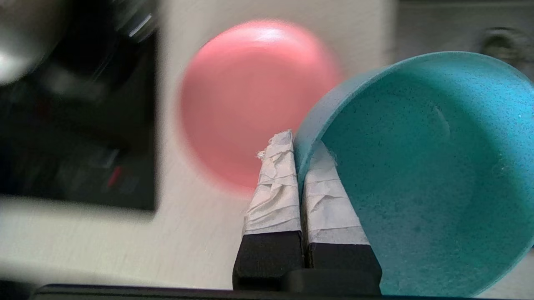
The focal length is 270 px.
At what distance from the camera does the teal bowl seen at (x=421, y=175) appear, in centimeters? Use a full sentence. Along the camera's viewing axis, the teal bowl seen at (x=421, y=175) is 18.5 centimeters out.
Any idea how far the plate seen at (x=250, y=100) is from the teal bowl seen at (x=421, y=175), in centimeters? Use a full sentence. The estimated distance from the teal bowl seen at (x=421, y=175) to the plate seen at (x=250, y=100) is 21.5 centimeters.
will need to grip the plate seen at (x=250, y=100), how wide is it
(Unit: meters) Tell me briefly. Edge to edge, the plate seen at (x=250, y=100) spans 0.198 meters.
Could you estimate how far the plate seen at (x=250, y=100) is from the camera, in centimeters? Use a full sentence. Measured from the camera, the plate seen at (x=250, y=100) is 33.8 centimeters away.
